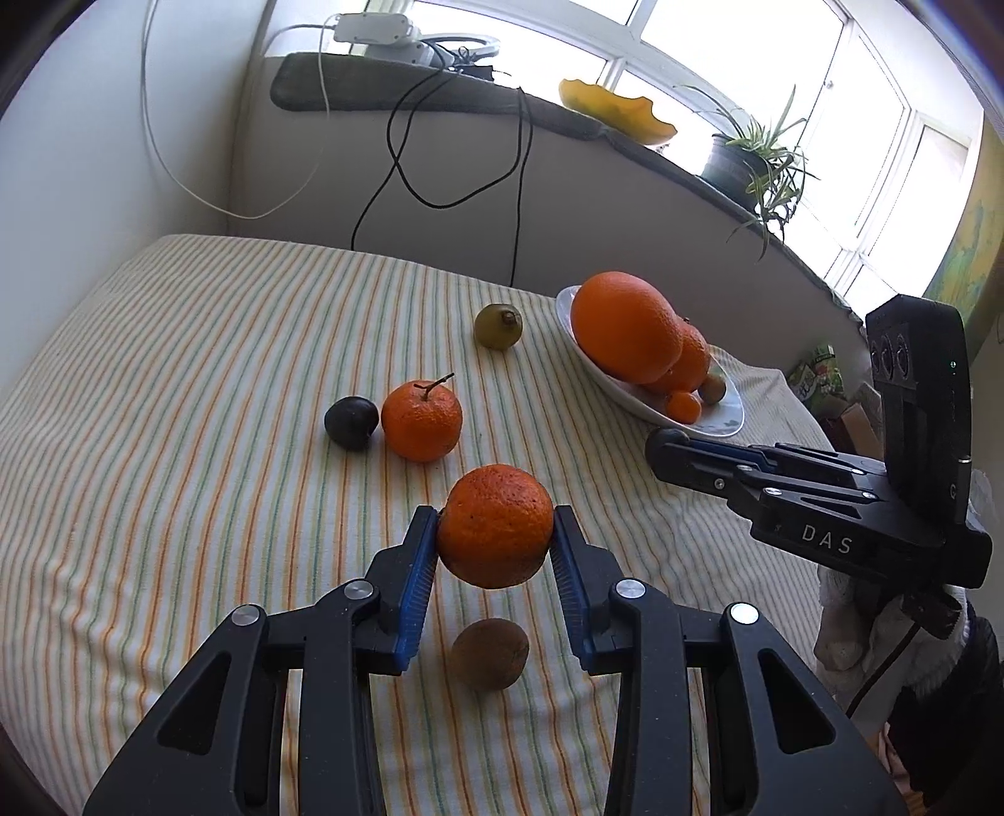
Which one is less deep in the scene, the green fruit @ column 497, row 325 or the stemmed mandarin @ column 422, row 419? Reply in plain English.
In the depth comparison of the green fruit @ column 497, row 325 and the stemmed mandarin @ column 422, row 419, the closer one is the stemmed mandarin.
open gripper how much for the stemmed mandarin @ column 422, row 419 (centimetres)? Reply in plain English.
To fit around the stemmed mandarin @ column 422, row 419, the fingers should spread 3.6cm.
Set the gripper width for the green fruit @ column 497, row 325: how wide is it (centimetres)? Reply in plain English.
The true width of the green fruit @ column 497, row 325 is 3.3cm.
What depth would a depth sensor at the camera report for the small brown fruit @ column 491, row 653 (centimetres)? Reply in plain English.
Seen from the camera, the small brown fruit @ column 491, row 653 lies at a depth of 10.4cm.
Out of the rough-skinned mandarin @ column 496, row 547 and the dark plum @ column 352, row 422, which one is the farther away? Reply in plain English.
Ranking the rough-skinned mandarin @ column 496, row 547 and the dark plum @ column 352, row 422 by depth, the farther comes out as the dark plum.
